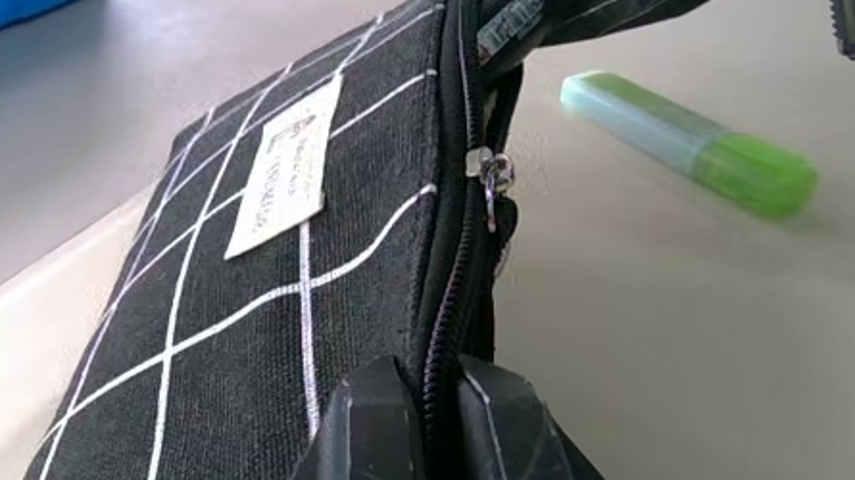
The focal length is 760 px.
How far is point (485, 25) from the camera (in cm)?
18.6
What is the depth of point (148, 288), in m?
0.199
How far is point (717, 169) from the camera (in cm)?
27.5
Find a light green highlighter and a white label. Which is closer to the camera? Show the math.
Light green highlighter: pixel (754, 173), depth ≈ 26.5 cm
White label: pixel (283, 194), depth ≈ 17.7 cm
Depths: 17.7 < 26.5
Closer to the camera: white label
